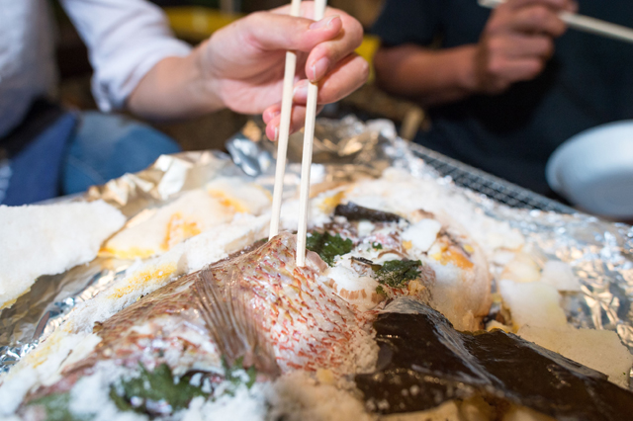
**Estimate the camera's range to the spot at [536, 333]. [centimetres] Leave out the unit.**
28.2

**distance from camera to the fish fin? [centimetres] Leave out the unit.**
21.8

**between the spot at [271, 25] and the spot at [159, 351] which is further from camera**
spot at [271, 25]

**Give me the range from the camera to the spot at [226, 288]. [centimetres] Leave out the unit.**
23.1

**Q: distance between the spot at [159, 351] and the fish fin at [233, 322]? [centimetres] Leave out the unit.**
3.7

